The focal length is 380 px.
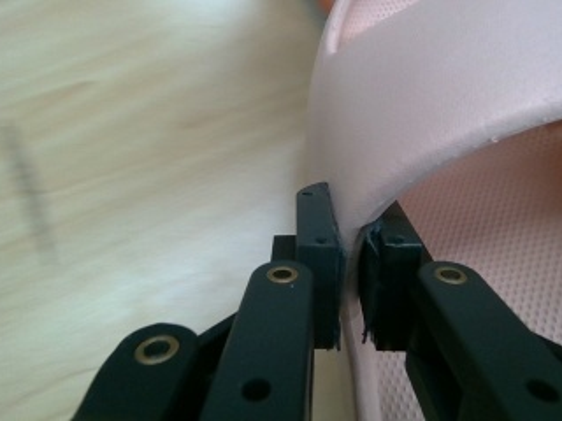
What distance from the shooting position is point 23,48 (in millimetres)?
238

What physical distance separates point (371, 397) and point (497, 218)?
0.104m

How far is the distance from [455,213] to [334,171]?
93 mm

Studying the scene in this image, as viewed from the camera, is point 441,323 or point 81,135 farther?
point 81,135

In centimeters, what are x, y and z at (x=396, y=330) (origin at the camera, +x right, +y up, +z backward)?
(2.5, -2.6, -8.2)

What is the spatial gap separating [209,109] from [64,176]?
86 mm

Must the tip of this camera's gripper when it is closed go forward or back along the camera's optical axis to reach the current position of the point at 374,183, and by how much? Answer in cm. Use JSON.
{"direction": "back", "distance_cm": 2.5}

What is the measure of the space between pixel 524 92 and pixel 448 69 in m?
0.018

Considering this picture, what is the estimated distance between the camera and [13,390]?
174 mm

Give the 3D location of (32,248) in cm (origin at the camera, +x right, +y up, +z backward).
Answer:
(-12.4, -1.9, -19.6)

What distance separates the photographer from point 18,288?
189 millimetres

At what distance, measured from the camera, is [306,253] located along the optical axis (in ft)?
0.265

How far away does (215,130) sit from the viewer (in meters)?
0.220

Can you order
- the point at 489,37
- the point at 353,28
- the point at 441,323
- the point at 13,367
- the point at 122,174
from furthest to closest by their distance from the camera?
the point at 122,174 → the point at 13,367 → the point at 353,28 → the point at 489,37 → the point at 441,323

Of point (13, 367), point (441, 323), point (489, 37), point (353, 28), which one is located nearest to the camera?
point (441, 323)

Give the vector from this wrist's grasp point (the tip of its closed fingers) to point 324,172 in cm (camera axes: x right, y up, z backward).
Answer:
(-0.4, 1.8, -0.2)

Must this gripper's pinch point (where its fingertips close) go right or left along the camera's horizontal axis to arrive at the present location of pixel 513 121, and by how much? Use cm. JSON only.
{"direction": "right", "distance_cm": 2.9}

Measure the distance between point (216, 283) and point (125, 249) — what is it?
0.049 meters

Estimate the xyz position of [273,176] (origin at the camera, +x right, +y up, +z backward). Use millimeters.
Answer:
(-4, 19, -211)

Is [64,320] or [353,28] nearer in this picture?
[353,28]

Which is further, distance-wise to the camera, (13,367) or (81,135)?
(81,135)

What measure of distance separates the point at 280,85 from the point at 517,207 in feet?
0.481

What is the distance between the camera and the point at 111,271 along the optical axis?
192 millimetres

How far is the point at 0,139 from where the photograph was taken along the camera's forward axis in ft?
0.709

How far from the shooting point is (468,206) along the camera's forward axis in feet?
0.554

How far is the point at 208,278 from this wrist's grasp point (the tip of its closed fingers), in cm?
9.9

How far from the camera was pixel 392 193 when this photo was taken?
86 mm
